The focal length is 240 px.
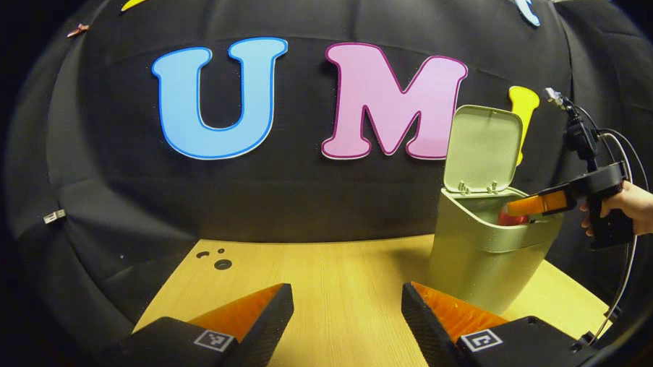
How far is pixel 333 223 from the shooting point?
0.638 metres

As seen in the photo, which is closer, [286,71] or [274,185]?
[286,71]

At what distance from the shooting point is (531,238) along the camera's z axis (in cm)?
24.3

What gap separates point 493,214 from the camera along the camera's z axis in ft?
1.429

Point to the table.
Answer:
[342,365]

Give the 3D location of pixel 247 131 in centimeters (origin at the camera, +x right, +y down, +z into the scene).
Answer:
(-16.9, -12.6, 46.1)

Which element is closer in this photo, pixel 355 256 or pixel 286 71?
pixel 286 71

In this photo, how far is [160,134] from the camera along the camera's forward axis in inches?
16.84

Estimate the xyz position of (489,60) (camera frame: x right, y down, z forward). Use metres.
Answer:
(0.440, -0.389, 0.430)

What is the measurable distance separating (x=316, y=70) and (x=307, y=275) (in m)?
0.550

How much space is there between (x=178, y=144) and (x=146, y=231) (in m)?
0.358

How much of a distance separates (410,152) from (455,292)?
37.4 centimetres

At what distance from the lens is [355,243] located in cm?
69.9

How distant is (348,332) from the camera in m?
0.365

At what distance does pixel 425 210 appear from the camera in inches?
24.96

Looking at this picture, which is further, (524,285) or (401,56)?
(401,56)

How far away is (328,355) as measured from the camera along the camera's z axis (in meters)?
0.306

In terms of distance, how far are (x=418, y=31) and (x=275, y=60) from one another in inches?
13.31
